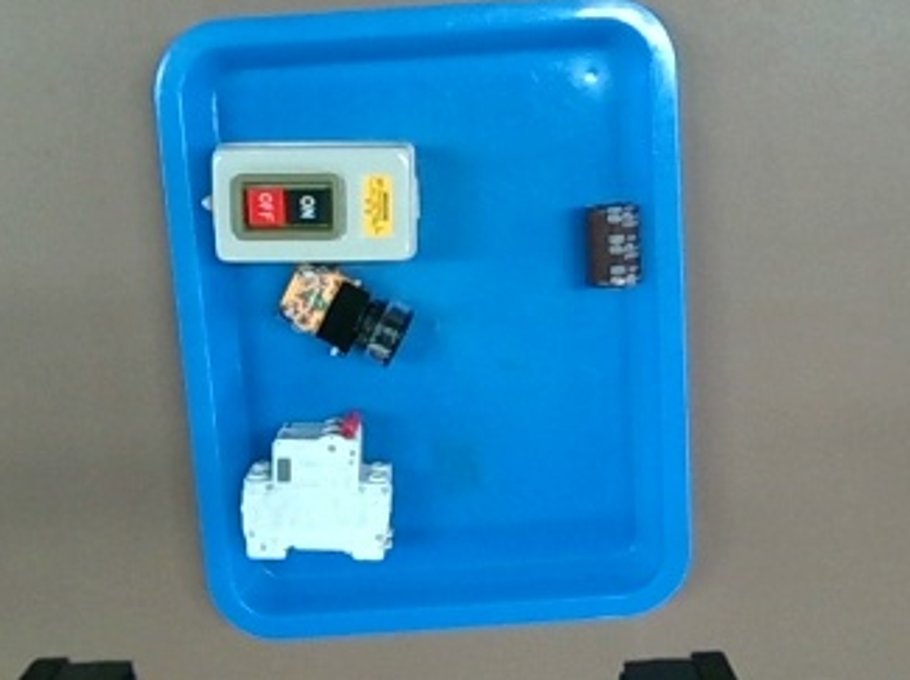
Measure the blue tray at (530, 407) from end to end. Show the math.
Physical span ≈ 32.6 cm
Endpoints: (410, 10), (451, 624)
Apparent span = √((451 − 410)² + (624 − 10)²) = 615 px
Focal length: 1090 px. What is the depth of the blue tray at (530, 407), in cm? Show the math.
Depth = focal length × physical span / apparent span = 1090 × 32.6 / 615 = 57.8 cm
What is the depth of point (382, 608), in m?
0.59
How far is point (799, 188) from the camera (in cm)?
58.1
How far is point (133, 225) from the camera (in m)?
0.58
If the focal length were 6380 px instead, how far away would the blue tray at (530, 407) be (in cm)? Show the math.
Depth = focal length × physical span / apparent span = 6380 × 32.6 / 615 = 338.2 cm
